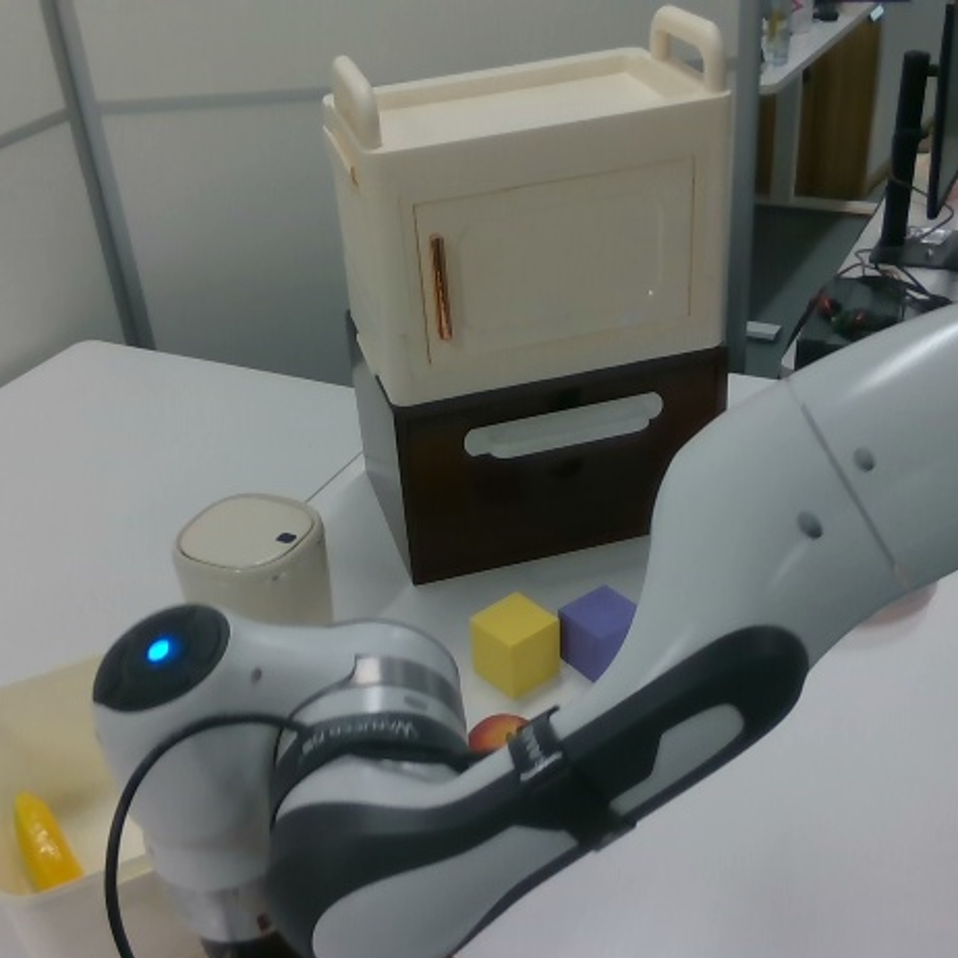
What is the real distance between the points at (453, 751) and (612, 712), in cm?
10.1
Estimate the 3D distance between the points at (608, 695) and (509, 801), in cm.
6.0
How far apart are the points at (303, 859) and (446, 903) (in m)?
0.063
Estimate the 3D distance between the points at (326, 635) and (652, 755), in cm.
17.9
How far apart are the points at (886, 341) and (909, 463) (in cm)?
6.0
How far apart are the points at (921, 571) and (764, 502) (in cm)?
7.4
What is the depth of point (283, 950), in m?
0.691
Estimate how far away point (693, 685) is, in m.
0.507
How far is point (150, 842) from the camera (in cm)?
64.5
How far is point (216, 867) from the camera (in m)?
0.631
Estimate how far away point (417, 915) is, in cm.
52.9
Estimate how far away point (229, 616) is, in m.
0.603
